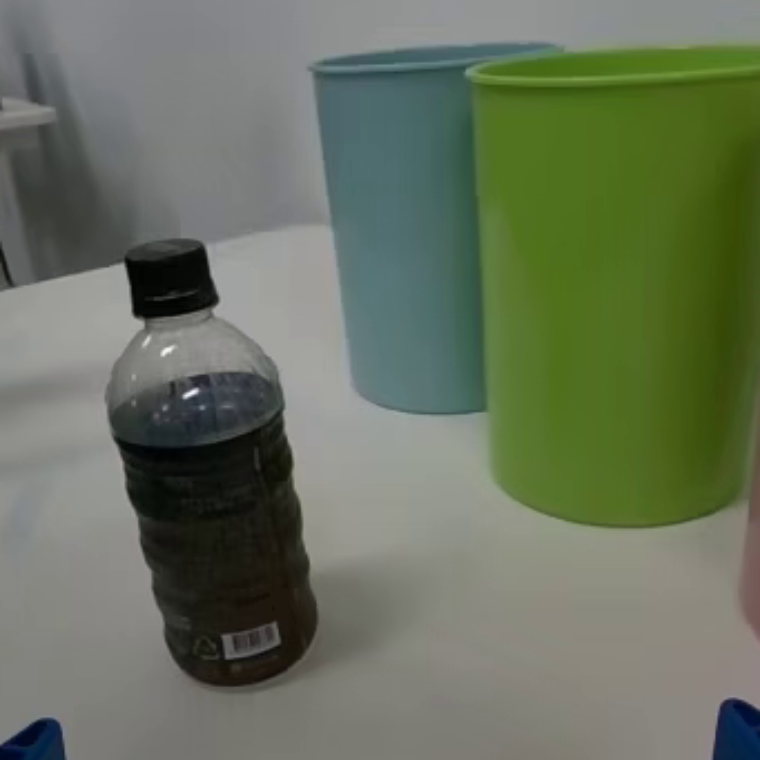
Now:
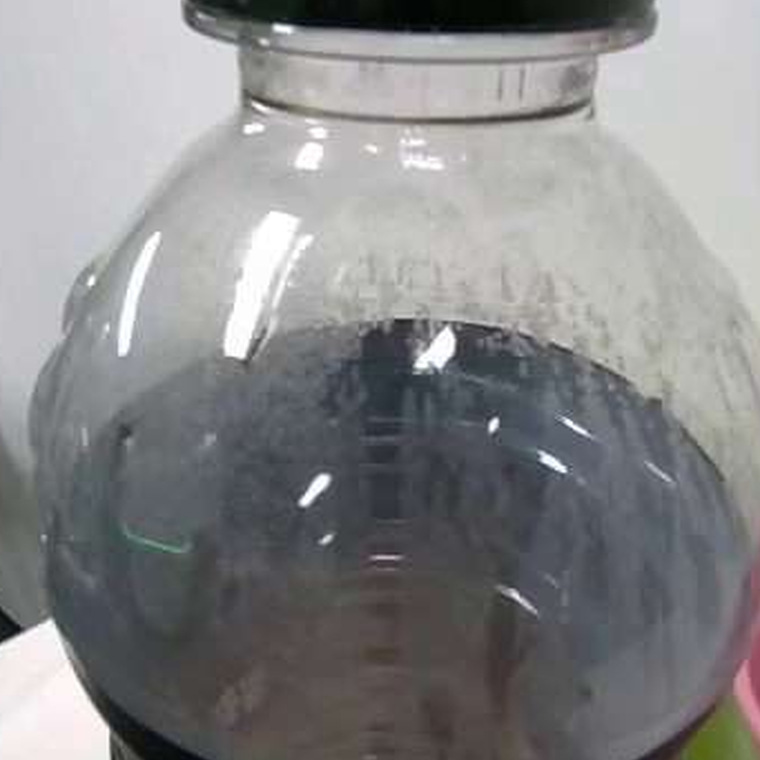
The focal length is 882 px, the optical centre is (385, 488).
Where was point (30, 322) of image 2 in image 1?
[136, 13]
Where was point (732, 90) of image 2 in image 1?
out of view
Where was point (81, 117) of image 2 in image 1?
out of view
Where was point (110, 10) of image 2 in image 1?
out of view
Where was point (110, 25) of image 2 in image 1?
out of view
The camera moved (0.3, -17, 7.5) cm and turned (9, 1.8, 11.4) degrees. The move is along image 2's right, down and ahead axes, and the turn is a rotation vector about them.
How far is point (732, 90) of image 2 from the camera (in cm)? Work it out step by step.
In image 1: out of view, so can't triangulate
Estimated depth ≈ 42.8 cm
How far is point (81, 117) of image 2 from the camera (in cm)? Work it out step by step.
In image 1: out of view, so can't triangulate
Estimated depth ≈ 98.2 cm
